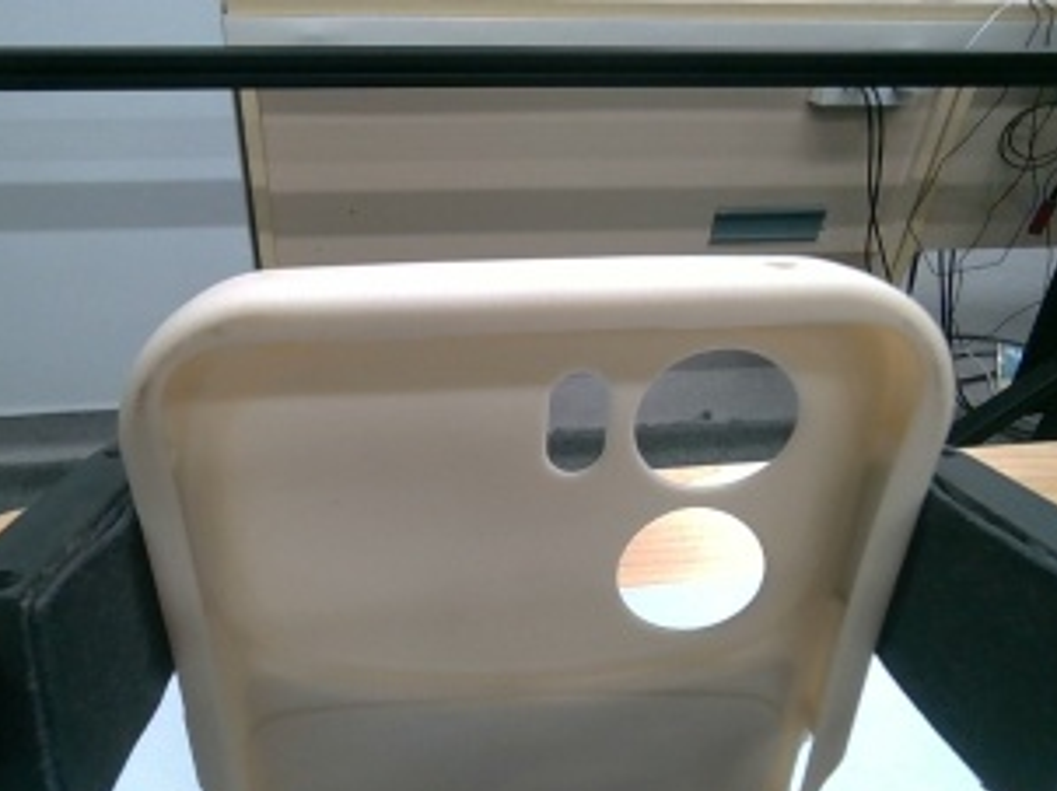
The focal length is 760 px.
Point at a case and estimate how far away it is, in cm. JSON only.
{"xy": [439, 691], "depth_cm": 8.8}
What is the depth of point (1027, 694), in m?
0.069
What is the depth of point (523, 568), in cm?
8.1
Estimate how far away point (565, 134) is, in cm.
125.0
